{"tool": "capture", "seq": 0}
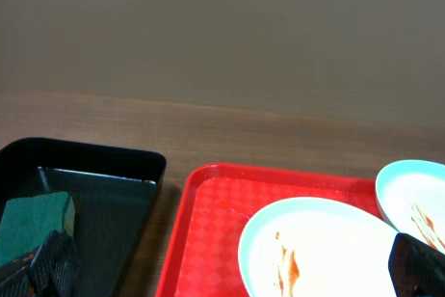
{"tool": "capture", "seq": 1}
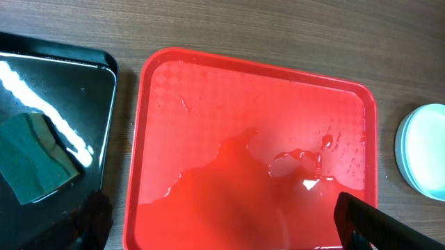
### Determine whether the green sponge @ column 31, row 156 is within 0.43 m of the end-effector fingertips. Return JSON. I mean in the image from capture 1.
{"answer": true}

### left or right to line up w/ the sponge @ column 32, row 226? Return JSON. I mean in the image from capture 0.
{"answer": "left"}

